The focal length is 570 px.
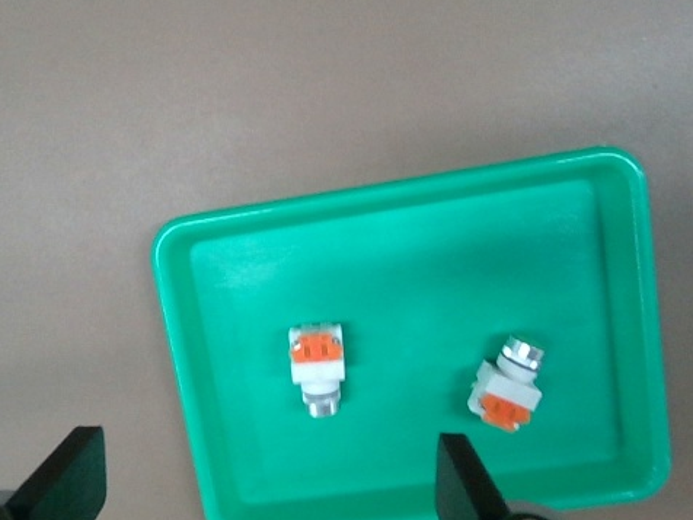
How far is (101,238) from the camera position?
1.330ft

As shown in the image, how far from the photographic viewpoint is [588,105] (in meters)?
0.399

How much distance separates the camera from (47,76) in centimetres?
38.6

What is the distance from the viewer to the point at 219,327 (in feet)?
1.369

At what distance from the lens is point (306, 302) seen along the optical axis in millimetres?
416

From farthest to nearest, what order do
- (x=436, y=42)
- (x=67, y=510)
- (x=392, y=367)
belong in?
(x=392, y=367)
(x=436, y=42)
(x=67, y=510)

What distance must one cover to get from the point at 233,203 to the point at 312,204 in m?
0.063

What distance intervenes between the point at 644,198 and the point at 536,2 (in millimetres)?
150

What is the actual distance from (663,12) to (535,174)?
0.140 meters

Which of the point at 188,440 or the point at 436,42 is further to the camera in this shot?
the point at 188,440

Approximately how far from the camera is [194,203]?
1.325 ft

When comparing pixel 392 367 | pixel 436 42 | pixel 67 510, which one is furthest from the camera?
pixel 392 367

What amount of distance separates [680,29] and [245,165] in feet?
1.019

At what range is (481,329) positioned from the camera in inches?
16.62

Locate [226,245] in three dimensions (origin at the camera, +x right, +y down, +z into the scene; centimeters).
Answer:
(-8.8, -1.1, 40.8)

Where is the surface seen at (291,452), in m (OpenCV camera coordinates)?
(-0.043, 0.148, 0.435)

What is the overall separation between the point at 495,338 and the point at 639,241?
11.7 centimetres

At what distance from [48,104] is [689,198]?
1.511ft

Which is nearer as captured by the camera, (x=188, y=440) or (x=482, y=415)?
(x=482, y=415)

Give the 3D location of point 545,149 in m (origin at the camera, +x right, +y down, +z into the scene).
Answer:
(0.138, -0.078, 0.403)

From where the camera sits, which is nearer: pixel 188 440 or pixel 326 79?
pixel 326 79

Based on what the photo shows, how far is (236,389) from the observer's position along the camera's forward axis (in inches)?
16.77

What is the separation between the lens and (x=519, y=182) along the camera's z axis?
0.394 metres
